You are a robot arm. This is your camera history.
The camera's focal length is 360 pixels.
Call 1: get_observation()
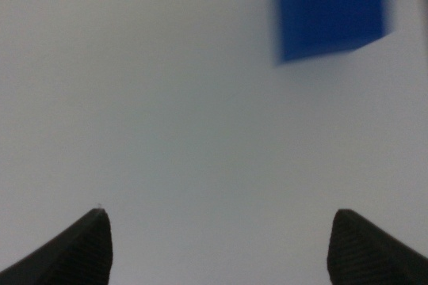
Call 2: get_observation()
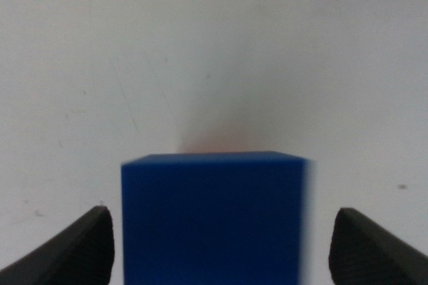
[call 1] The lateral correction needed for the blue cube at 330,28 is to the right.
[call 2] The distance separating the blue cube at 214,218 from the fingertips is 2.5 cm.
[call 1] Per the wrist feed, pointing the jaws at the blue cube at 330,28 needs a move up.
